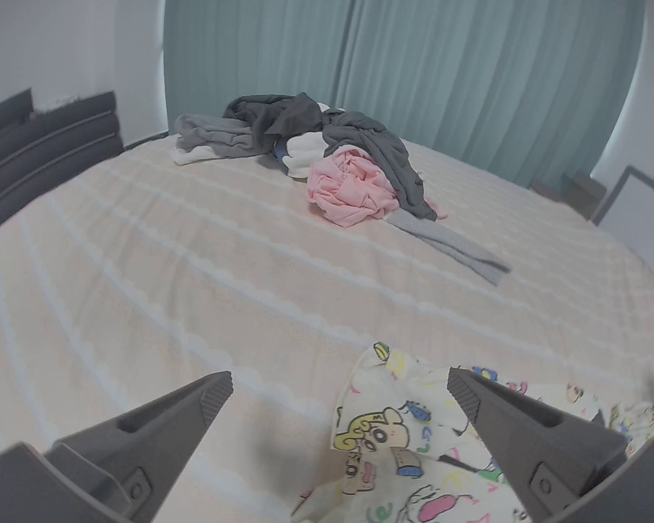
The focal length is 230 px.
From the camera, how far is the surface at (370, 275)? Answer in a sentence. The distance from the camera to the surface at (370, 275) is 28.5 centimetres.
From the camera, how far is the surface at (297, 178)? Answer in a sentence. The distance from the camera to the surface at (297, 178) is 45.8 centimetres.
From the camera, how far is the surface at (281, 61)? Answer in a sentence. The distance from the camera to the surface at (281, 61) is 115.2 centimetres.
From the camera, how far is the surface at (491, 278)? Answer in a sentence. The distance from the camera to the surface at (491, 278) is 32.0 centimetres.
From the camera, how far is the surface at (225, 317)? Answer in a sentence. The distance from the camera to the surface at (225, 317) is 21.0 centimetres.
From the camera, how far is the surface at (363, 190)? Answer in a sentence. The distance from the camera to the surface at (363, 190) is 35.1 centimetres.
